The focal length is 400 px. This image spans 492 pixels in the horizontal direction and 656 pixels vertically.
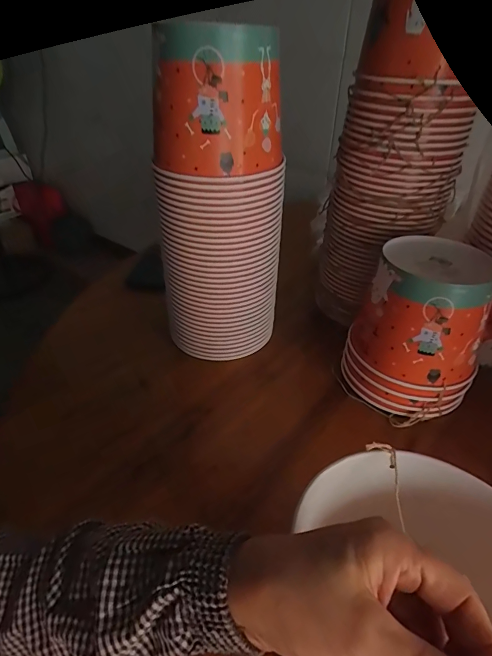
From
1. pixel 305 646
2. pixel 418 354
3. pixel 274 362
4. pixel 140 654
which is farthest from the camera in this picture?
pixel 274 362

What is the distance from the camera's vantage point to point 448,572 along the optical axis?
0.595ft

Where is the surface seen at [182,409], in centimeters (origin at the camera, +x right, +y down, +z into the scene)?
(-8.1, 10.5, 50.9)

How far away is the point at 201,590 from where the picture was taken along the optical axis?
186 mm

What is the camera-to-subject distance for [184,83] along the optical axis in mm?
376

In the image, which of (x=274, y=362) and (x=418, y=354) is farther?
(x=274, y=362)

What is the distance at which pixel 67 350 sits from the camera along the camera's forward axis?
2.756 feet

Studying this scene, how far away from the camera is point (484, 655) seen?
16.8 centimetres

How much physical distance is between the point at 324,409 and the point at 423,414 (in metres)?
0.12

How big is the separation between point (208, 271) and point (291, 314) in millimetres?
201

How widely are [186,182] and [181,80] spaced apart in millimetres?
93

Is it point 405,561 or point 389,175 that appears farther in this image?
point 389,175

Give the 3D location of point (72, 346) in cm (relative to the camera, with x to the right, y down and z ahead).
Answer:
(-36.0, 3.8, 82.9)

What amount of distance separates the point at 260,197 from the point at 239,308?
166mm

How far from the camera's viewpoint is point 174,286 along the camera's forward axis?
544mm

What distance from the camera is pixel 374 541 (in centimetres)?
18.8

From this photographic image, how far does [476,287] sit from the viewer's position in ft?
1.41

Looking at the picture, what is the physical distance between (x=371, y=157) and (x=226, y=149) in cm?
21.0

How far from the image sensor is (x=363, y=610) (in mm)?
168

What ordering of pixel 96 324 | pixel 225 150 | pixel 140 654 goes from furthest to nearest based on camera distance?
pixel 96 324
pixel 225 150
pixel 140 654

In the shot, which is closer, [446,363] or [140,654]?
[140,654]

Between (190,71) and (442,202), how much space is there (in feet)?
1.19

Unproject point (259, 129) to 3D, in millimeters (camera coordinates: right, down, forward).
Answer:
(14, -206, 413)
